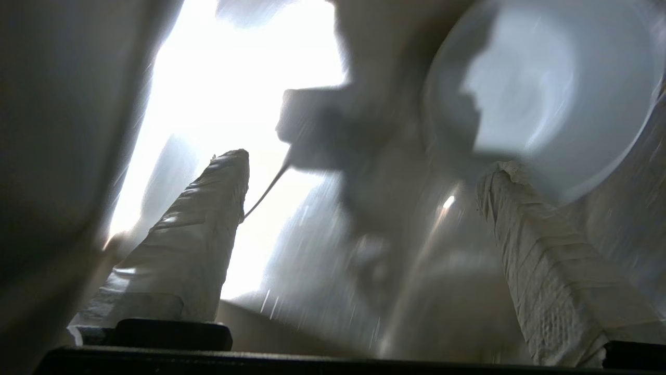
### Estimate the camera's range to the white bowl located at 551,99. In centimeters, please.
20.6 cm

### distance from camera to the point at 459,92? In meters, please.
0.208 m

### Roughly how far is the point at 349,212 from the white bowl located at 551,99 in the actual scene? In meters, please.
0.147 m

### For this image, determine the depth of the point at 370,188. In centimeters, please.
24.2 cm

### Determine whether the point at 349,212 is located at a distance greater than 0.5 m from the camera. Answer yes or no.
no

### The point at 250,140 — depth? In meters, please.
0.225 m

